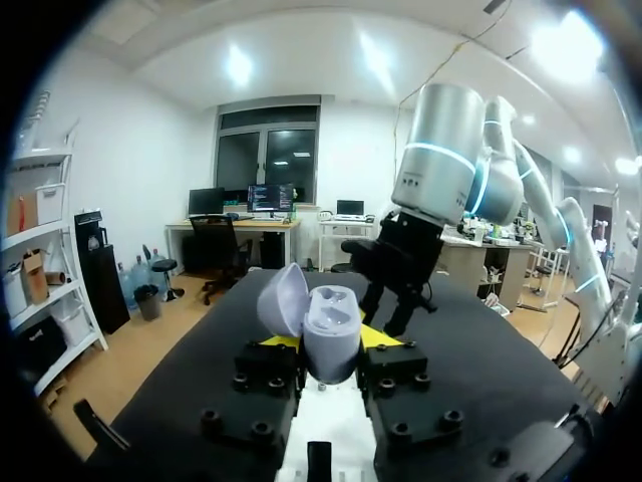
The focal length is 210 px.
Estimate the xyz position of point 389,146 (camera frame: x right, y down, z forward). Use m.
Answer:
(0.817, -1.374, 2.611)

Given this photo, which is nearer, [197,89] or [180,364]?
[180,364]

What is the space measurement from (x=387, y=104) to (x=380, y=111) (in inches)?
7.19

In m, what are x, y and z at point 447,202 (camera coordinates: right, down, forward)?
(0.127, -0.047, 0.201)

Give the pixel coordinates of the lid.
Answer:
(284, 300)

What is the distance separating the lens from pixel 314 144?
2767 mm

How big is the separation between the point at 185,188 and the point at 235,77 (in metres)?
1.632

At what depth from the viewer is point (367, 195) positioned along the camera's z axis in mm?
2768

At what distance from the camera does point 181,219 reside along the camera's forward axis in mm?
2371

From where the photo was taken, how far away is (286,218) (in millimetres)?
2541

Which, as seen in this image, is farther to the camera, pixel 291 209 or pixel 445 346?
pixel 291 209

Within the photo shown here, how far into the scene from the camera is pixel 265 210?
2.485 metres

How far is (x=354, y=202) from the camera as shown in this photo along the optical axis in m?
2.631

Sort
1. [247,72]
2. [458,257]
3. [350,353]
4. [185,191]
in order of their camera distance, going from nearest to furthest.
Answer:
[350,353]
[458,257]
[247,72]
[185,191]

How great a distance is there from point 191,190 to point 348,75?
8.148 ft

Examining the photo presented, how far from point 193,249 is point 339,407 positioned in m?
2.953

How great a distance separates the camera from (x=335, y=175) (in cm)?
274.1

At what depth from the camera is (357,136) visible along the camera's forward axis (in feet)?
8.570

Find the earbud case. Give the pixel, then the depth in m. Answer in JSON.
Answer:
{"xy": [331, 335], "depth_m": 0.080}
